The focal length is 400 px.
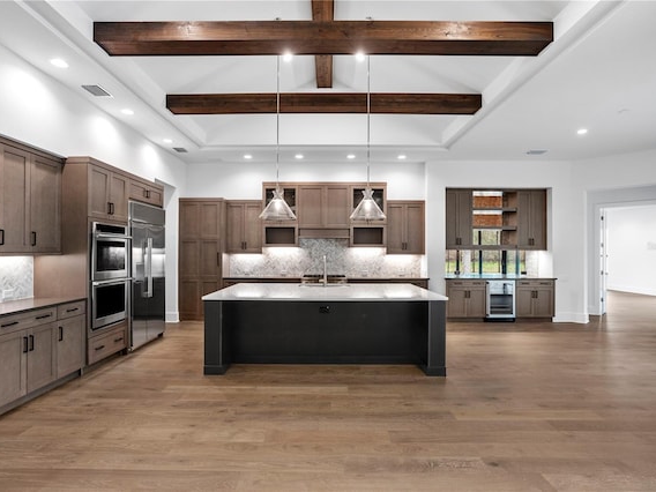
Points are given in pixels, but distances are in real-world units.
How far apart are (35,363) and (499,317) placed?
23.0ft

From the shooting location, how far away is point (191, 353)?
5.06m

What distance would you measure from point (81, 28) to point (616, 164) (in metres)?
8.17

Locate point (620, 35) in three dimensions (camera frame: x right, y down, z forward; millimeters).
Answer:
(2317, -1669, 3225)

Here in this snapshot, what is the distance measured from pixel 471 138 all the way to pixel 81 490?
19.8 ft

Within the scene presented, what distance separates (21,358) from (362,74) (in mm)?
4819

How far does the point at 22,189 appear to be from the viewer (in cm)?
362

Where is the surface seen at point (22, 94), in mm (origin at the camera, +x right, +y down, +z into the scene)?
(-2779, -1381, 3577)

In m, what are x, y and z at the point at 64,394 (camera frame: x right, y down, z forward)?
(-2.42, 1.36, 3.61)

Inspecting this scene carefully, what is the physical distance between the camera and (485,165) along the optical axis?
761 centimetres

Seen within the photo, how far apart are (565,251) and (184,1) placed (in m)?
7.38

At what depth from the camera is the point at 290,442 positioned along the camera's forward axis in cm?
275

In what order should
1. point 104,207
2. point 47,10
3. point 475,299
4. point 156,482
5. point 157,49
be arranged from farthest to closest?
point 475,299 > point 104,207 > point 157,49 > point 47,10 > point 156,482

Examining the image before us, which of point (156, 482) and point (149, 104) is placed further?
point (149, 104)

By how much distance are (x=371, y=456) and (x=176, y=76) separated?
470 centimetres

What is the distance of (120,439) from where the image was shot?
2769 mm

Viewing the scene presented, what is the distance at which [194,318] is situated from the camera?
729 cm

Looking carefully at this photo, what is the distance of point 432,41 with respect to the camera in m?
3.60

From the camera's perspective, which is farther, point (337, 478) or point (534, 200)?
point (534, 200)

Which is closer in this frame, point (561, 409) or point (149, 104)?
point (561, 409)

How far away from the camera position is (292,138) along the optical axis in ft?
21.5

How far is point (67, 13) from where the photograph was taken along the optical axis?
307cm

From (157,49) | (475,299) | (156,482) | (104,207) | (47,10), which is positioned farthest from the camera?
(475,299)
